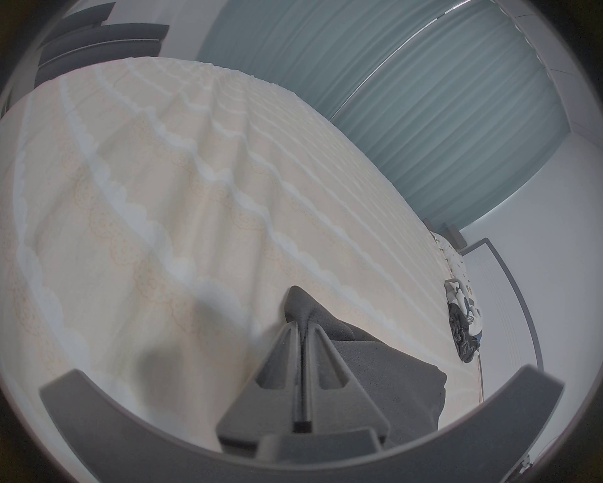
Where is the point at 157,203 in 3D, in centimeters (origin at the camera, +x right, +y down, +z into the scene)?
(-9.4, -2.5, 8.5)

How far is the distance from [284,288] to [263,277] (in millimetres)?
19

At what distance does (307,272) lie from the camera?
14.1cm

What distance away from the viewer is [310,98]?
1066mm

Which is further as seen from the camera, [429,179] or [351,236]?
[429,179]

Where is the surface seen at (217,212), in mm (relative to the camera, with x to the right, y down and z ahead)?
(-62, -22, 112)

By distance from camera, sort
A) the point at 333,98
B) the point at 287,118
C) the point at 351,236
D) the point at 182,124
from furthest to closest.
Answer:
the point at 333,98 → the point at 287,118 → the point at 351,236 → the point at 182,124

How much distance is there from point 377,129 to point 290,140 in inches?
49.47

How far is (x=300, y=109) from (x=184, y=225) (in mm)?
727

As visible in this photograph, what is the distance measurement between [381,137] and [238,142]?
1.403 m

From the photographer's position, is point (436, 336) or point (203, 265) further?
point (436, 336)

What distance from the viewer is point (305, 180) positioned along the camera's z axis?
0.225m

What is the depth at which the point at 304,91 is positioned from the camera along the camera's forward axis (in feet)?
3.397

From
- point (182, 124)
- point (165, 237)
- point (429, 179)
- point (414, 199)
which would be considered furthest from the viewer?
point (414, 199)

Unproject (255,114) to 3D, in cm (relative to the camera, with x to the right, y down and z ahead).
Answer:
(-8.7, -24.0, 25.5)

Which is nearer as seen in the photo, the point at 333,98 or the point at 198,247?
the point at 198,247

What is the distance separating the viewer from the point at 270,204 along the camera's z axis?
0.155 metres

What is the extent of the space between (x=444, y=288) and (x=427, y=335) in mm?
501

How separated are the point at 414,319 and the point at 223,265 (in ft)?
0.981

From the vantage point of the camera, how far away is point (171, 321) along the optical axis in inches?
2.48

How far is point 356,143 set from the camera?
121.2 cm

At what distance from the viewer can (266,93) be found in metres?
0.432

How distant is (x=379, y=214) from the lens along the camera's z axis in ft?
1.236
